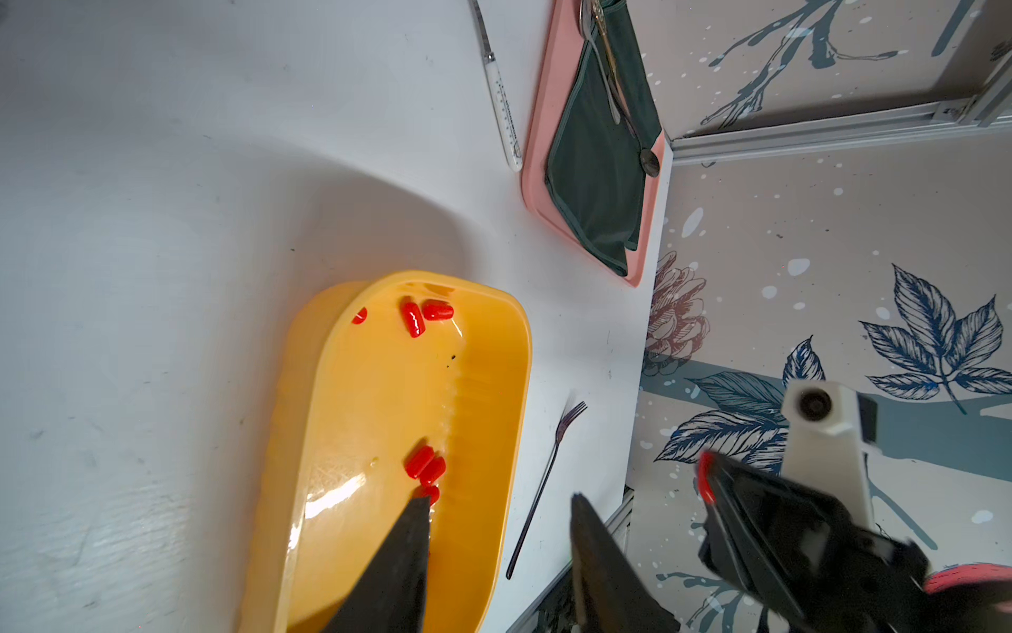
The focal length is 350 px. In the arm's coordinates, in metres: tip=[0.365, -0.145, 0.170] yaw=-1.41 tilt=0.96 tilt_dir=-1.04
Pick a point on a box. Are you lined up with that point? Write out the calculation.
Box: pixel (382, 410)
Spot straight below the gripper: (265, 382)
Gap right in the picture ≈ 0.068 m
Gap up in the picture ≈ -0.039 m
Picture right, in the arm's axes = (cos(yaw), sin(yaw)) = (cos(-1.41), sin(-1.41)) = (0.160, -0.987)
Picture up, in the arm's axes = (-sin(yaw), cos(yaw)) = (0.987, 0.160)
Move = gap right * picture right + gap up * picture up = 0.068 * (0.160, -0.987) + (-0.039) * (0.987, 0.160) = (-0.028, -0.073) m
New position = tip + move = (0.365, -0.145) + (-0.028, -0.073) = (0.337, -0.218) m
Length of the move = sqrt((-0.028)^2 + (-0.073)^2) = 0.078 m
Lined up (within 0.02 m)? 0.078 >= 0.02, so no
